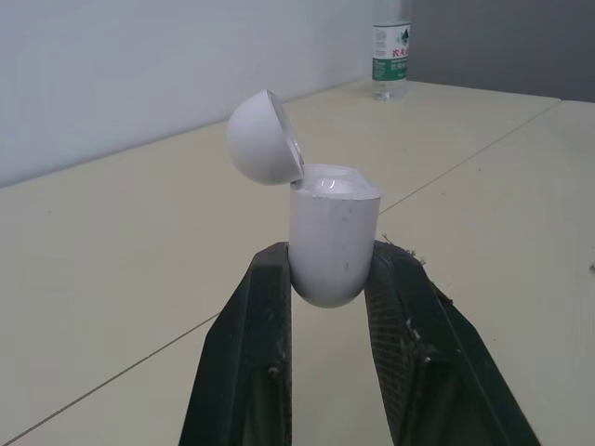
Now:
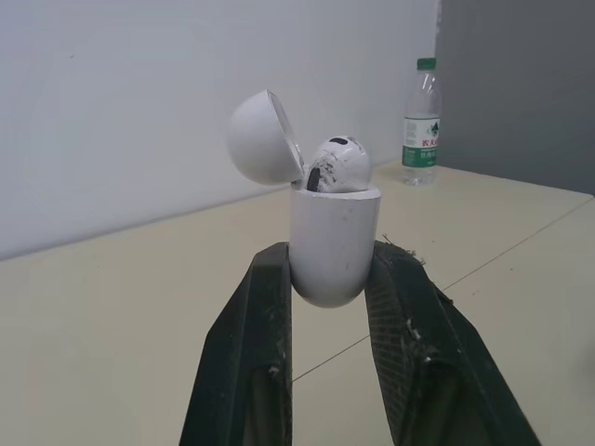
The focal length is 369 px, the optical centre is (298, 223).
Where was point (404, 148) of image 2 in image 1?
[374, 60]
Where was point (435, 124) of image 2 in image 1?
[405, 32]
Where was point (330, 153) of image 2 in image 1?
moved
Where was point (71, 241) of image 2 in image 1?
[22, 179]
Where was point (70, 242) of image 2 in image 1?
[21, 182]
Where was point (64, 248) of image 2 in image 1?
[15, 188]
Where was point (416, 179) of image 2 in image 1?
[388, 94]
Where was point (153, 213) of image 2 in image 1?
[110, 145]
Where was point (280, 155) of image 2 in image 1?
moved
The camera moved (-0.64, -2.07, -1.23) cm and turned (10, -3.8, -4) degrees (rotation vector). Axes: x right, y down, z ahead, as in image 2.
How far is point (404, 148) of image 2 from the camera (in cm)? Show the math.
In image 1: (374, 60)
Lens distortion: small
Without the rotation = (374, 60) rotated by (-10, 3.8, 4) degrees = (403, 136)
Parallax in y = 136 − 148 = -12 px
Pixels from centre = 136 − 223 = -87 px
Depth = (focal length × move down − pixels from centre × move ahead) / parallax = (369 × (-2.07) − (-87) × (-1.23)) / (-12) = (-763.83 − 107.01) / (-12) = -870.84 / (-12) = 72.6 cm
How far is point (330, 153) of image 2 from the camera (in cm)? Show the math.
In image 1: it moved, so can't triangulate
Depth ≈ 8.1 cm
